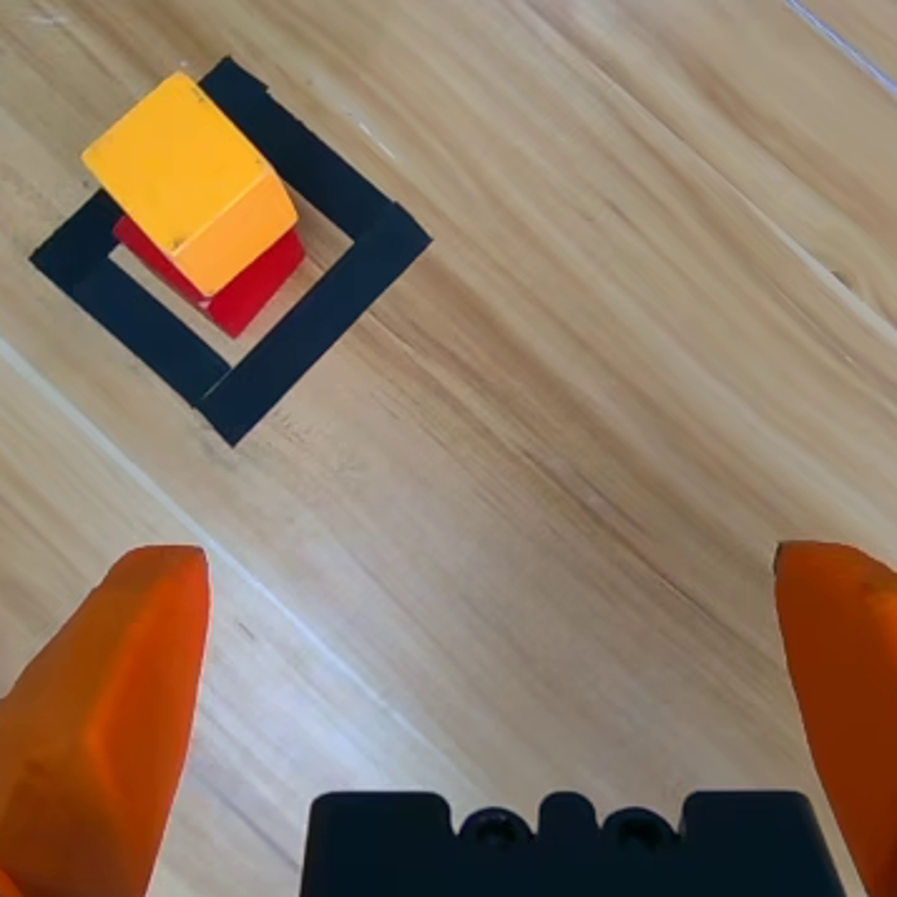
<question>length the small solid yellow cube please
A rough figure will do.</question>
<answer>The longest visible dimension of the small solid yellow cube is 54 mm.</answer>
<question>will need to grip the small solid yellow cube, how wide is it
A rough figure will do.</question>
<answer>The span of the small solid yellow cube from edge to edge is 38 mm.</answer>
